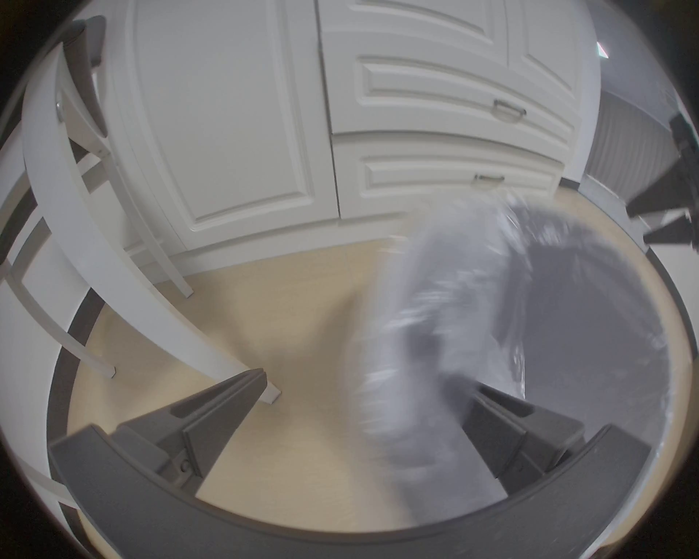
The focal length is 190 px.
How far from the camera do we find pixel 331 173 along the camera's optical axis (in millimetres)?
344

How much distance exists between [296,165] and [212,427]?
0.388 metres

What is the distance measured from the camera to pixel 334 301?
1.218 feet

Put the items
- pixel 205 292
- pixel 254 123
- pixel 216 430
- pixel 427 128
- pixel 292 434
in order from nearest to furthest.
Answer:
pixel 216 430, pixel 292 434, pixel 254 123, pixel 427 128, pixel 205 292

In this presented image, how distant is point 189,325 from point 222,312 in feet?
0.957

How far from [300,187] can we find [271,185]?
0.198 feet

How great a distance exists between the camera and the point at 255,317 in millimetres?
355

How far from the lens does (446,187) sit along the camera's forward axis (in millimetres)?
402

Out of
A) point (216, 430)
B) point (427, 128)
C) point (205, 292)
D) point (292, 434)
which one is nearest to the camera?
point (216, 430)

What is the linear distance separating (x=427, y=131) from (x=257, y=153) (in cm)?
32.8

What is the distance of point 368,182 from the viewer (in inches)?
14.61

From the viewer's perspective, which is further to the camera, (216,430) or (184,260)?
(184,260)

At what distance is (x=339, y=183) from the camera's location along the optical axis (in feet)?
1.184

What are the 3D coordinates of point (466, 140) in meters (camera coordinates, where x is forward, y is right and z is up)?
(0.312, 0.257, 0.306)

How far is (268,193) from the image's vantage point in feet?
1.140

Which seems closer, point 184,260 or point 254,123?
point 254,123

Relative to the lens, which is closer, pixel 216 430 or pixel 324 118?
pixel 216 430

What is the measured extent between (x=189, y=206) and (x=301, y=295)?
1.058ft

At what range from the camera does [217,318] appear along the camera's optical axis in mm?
354

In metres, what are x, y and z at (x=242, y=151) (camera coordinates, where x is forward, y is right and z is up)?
(0.277, -0.195, 0.235)

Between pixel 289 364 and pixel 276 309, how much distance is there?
0.396 ft

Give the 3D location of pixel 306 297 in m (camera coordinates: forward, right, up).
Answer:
(0.381, -0.087, -0.036)

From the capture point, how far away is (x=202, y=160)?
264mm
